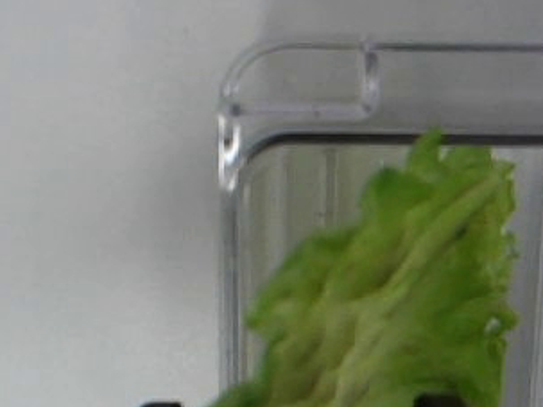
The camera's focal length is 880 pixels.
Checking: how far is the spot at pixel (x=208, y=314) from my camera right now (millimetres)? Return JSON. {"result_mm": 174}
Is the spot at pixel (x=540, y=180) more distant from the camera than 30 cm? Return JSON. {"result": false}
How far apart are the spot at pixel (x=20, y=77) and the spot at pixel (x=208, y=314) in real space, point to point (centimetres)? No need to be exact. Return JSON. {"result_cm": 6}
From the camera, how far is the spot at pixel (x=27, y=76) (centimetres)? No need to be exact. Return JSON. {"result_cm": 16}
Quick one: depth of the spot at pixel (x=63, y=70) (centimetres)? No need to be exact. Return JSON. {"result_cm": 16}
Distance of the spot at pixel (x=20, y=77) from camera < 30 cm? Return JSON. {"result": true}
